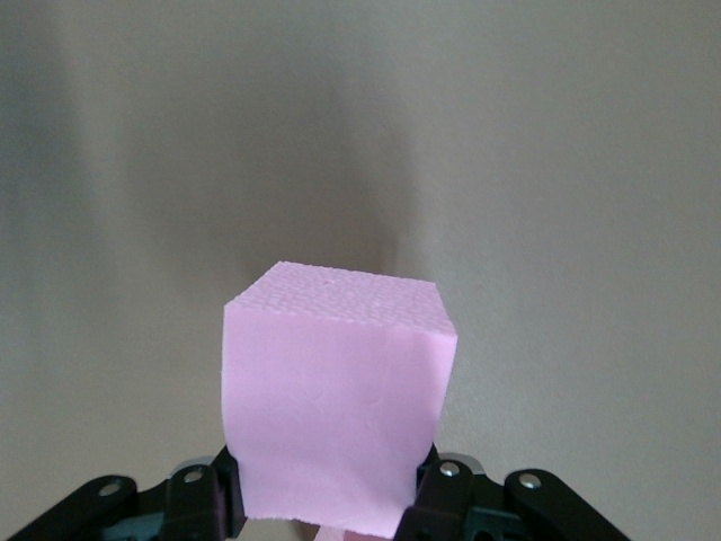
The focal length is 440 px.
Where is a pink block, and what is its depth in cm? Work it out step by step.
Location: (339, 355)
Endpoints: (222, 382), (439, 414)
Apparent size = √((439 − 222)² + (414 − 382)²) = 219 px
Real size ≈ 5.7 cm
Depth = focal length × real size / apparent size = 440 × 5.7 / 219 = 11.5 cm
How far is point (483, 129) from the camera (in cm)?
21.8
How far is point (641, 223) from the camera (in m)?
0.222
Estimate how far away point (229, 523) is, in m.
0.121
